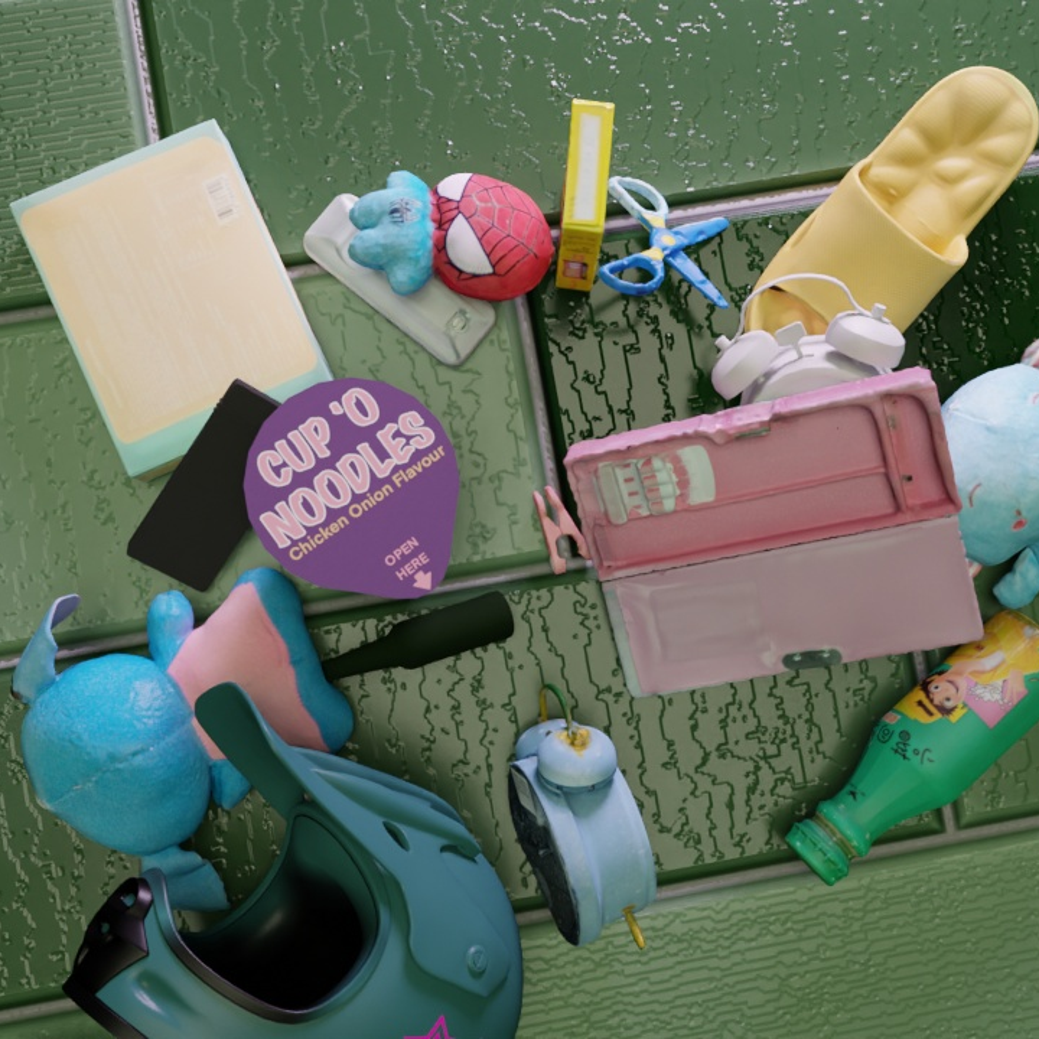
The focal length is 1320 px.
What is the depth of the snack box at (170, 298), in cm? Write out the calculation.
Edges: (49, 186), (173, 465)
Real span ~ 19.7 cm
Apparent span = sqrt((173 - 49)**2 + (465 - 186)**2) = 305 px
Depth = focal length * real span / apparent span = 1320 * 19.7 / 305 = 85.3 cm
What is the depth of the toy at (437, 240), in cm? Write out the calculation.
Edges: (353, 227), (553, 243)
Real span ~ 12.9 cm
Apparent span = sqrt((553 - 353)**2 + (243 - 227)**2) = 201 px
Depth = focal length * real span / apparent span = 1320 * 12.9 / 201 = 84.7 cm
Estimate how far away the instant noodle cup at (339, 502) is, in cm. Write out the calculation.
Edges: (351, 379), (351, 592)
Real span ~ 13.1 cm
Apparent span = 592 - 379 = 213 px
Depth = focal length * real span / apparent span = 1320 * 13.1 / 213 = 81.2 cm
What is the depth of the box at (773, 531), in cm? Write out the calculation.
Edges: (580, 552), (953, 475)
Real span ~ 23.8 cm
Apparent span = sqrt((953 - 580)**2 + (552 - 475)**2) = 381 px
Depth = focal length * real span / apparent span = 1320 * 23.8 / 381 = 82.5 cm
